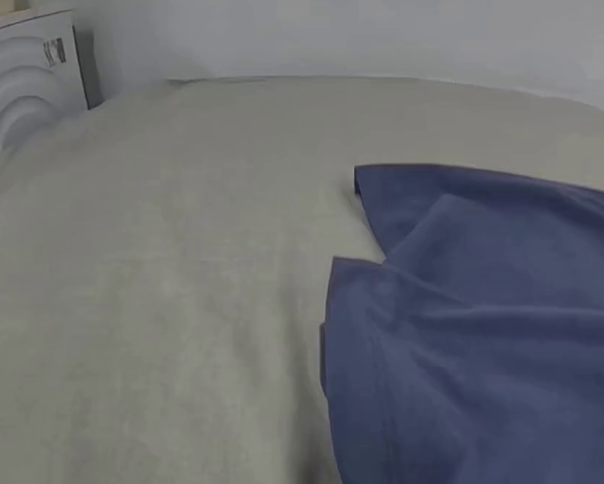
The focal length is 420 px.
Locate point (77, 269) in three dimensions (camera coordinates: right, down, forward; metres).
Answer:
(-0.169, 0.010, 0.291)

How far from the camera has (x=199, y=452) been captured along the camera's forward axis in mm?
151

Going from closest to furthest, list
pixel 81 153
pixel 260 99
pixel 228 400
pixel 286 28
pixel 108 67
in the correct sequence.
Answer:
pixel 228 400 → pixel 81 153 → pixel 260 99 → pixel 286 28 → pixel 108 67

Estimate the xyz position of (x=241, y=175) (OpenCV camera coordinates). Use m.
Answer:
(-0.057, -0.063, 0.391)

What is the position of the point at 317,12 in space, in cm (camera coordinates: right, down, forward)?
(0.9, -60.6, 101.3)

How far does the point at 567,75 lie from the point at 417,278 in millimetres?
1029

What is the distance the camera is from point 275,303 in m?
0.223

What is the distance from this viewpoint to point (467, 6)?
906mm

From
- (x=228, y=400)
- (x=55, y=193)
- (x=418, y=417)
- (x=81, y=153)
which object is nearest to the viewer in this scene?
(x=418, y=417)

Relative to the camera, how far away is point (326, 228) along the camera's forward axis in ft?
0.939

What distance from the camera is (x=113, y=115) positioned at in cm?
82.3

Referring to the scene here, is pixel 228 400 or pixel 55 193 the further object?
pixel 55 193

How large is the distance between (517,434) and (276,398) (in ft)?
0.334

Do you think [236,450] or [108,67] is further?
[108,67]

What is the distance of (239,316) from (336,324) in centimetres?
5.6

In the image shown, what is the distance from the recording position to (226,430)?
158mm

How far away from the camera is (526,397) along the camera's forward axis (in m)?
0.143

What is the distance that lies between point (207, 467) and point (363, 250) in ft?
0.523

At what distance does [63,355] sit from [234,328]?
105 mm

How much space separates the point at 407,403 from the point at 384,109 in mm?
525

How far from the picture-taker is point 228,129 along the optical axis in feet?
1.796

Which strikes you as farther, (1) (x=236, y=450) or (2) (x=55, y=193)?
(2) (x=55, y=193)

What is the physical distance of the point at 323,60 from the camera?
106.9 cm
